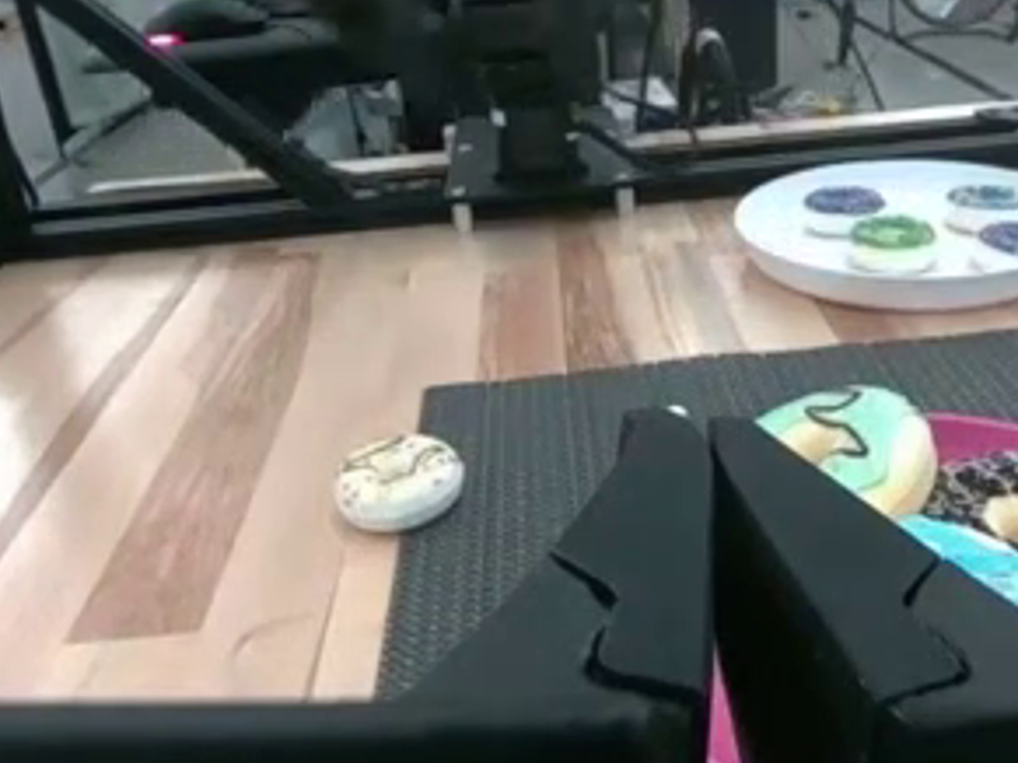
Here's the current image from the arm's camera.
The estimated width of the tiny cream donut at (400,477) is 4.8 cm.
